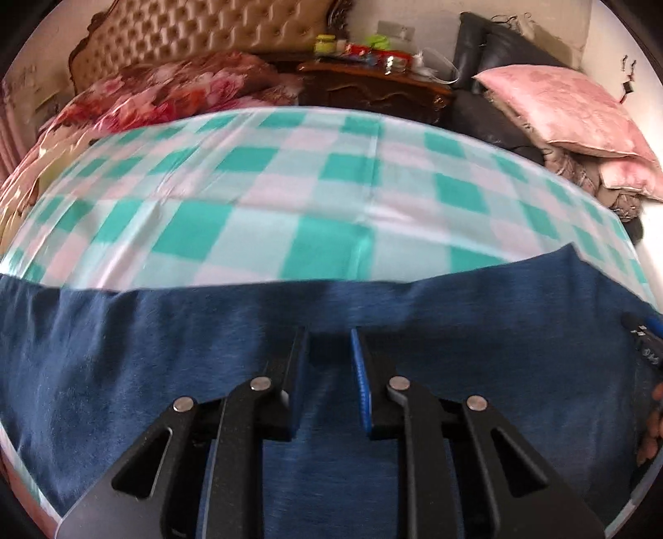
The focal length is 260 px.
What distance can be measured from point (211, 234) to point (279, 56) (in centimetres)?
121.8

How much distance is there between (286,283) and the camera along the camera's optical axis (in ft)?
0.455

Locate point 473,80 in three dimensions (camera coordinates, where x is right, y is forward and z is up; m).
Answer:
(0.570, 0.680, 0.770)

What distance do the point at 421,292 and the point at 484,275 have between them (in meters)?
0.049

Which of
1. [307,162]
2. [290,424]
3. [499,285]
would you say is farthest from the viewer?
[307,162]

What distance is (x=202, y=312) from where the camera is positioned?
0.410ft

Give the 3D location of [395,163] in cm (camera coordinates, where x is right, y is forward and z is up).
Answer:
(6.8, 24.4, 11.5)

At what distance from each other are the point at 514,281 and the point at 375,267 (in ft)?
0.316

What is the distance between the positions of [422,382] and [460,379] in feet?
0.071

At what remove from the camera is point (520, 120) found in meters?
0.466

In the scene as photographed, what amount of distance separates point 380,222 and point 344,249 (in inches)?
1.56

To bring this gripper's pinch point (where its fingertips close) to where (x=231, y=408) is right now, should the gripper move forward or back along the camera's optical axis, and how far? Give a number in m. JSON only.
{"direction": "back", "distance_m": 0.068}

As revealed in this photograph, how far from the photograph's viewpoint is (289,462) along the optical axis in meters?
0.087

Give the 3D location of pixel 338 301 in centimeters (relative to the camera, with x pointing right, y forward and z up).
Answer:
(0.4, 13.3, -1.4)

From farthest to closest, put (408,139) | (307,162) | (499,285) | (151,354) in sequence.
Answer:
(408,139) > (307,162) > (499,285) > (151,354)

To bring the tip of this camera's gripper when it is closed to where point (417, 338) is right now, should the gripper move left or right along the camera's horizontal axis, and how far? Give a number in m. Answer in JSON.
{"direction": "right", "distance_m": 0.044}

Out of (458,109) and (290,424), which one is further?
(458,109)

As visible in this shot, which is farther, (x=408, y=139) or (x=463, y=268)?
(x=408, y=139)

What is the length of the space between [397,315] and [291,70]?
1.286 metres

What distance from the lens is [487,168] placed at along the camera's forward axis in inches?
10.43

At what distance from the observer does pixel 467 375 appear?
0.365 feet

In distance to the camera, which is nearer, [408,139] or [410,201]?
[410,201]

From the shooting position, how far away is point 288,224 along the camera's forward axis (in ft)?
0.601

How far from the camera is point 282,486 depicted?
79 millimetres

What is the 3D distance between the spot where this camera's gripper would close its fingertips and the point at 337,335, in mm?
9

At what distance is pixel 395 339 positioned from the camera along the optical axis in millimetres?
121

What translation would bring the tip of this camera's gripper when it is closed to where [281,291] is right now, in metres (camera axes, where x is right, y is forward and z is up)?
(-0.026, 0.005, 0.025)
